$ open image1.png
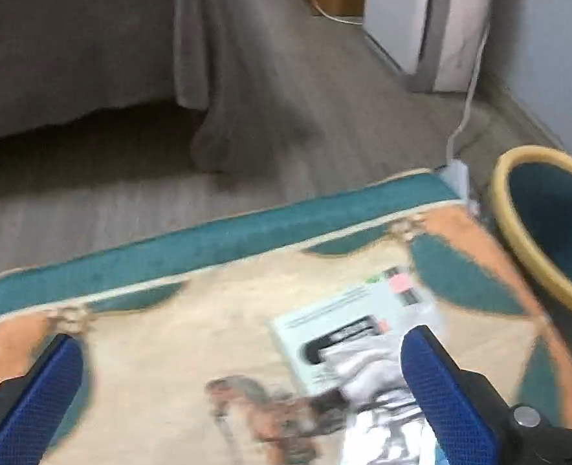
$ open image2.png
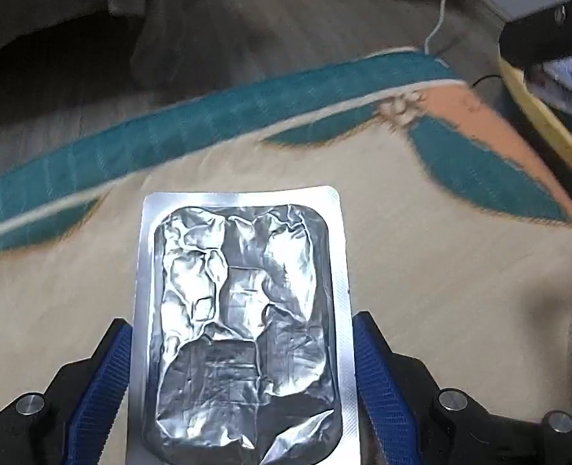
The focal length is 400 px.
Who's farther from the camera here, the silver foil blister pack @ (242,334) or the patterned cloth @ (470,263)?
The patterned cloth.
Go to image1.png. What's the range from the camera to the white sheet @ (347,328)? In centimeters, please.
30.0 cm.
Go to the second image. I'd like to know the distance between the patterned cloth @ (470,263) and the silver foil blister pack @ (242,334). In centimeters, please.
16.4 cm.
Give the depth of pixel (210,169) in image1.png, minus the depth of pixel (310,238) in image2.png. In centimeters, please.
66.6 cm.
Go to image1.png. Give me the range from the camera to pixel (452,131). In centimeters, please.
93.0 cm.
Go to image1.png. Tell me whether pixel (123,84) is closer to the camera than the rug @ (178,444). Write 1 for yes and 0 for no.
0
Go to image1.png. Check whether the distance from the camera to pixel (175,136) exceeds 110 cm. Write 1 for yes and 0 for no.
0
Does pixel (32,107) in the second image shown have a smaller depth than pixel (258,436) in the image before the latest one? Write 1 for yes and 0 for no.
0
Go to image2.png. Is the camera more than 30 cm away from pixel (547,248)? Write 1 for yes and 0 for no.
0
